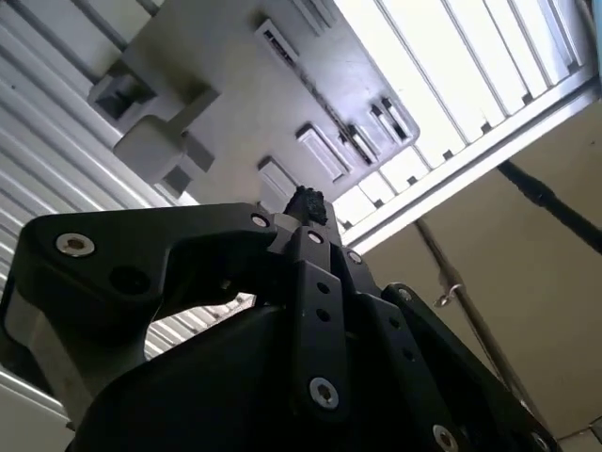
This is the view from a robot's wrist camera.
Q1. Work out which of the spot at pixel 535,370 and the spot at pixel 52,311 is closer to the camera.
A. the spot at pixel 52,311
B. the spot at pixel 535,370
A1. A.

Q2. How far does the spot at pixel 75,58 lie from the point of view of this shot?
A. 51.5 centimetres
B. 30.7 centimetres
A2. B.

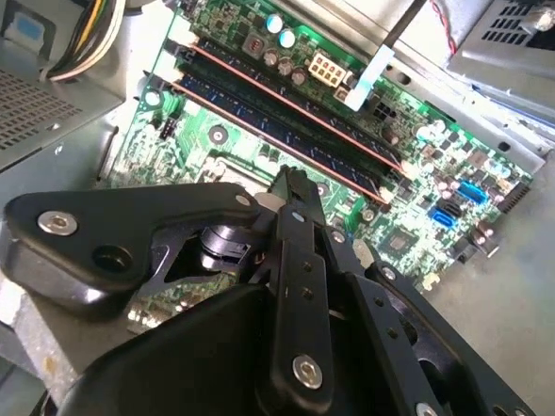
Q3. Work out which of the spot at pixel 254,222 and the spot at pixel 432,213 is closer to the camera.
A. the spot at pixel 254,222
B. the spot at pixel 432,213
A3. A.

Q4. How far does the spot at pixel 448,41 lie from the point of view of this shot?
A. 10.9 centimetres
B. 15.4 centimetres
C. 21.7 centimetres
A4. C.

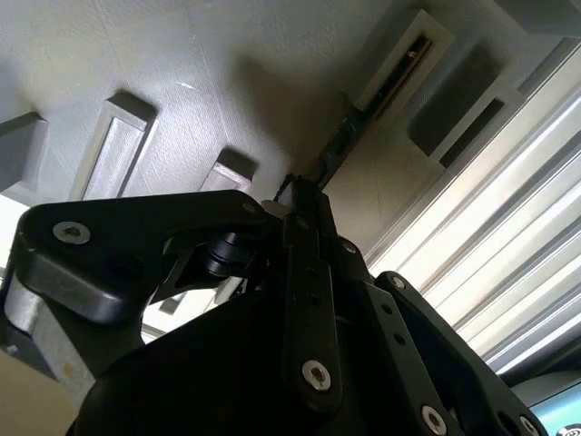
Q5. Work out which of the spot at pixel 475,65 and the spot at pixel 539,416 is closer to the camera.
A. the spot at pixel 475,65
B. the spot at pixel 539,416
A5. A.

Q6. How far does the spot at pixel 308,126 lie from the point of view of this shot?
A. 61.8 centimetres
B. 7.5 centimetres
C. 15.1 centimetres
D. 30.6 centimetres
A6. C.

